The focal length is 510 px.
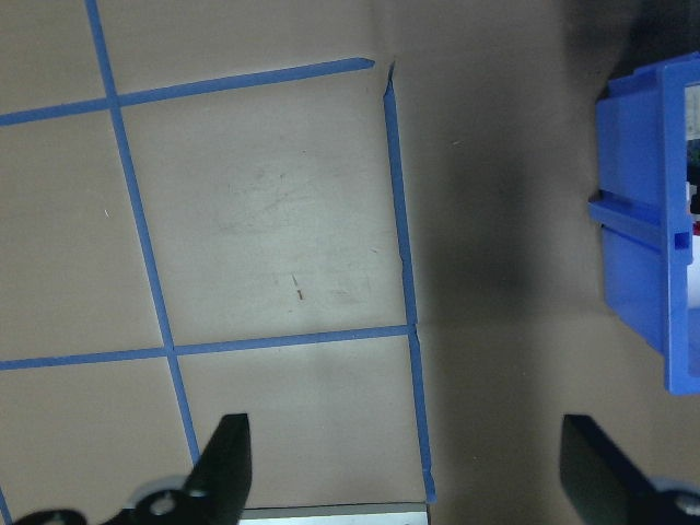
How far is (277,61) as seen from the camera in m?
0.422

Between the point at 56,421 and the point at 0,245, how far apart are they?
0.624 feet

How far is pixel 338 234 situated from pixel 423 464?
245 millimetres

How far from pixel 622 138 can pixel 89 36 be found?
436mm

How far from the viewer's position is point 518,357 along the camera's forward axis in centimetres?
46.6

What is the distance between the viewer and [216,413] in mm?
510

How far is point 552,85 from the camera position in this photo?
16.05 inches

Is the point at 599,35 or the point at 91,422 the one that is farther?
the point at 91,422

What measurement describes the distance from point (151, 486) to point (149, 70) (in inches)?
16.45

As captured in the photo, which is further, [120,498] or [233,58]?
[120,498]

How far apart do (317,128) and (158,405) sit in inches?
12.55

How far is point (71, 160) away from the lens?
1.503ft

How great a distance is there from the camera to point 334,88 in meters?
0.423

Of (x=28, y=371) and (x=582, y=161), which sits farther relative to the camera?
(x=28, y=371)

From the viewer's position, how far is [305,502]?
0.526 metres

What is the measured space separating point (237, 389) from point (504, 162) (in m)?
0.329

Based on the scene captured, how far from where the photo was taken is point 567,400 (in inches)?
18.58

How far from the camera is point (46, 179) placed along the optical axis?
1.525 ft

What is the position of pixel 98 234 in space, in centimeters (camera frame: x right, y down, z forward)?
(-23.9, -2.7, 47.3)

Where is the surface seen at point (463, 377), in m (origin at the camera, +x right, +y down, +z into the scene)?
(0.102, 0.108, 0.476)

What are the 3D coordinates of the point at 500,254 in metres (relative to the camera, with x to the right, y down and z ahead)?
(0.128, -0.008, 0.445)
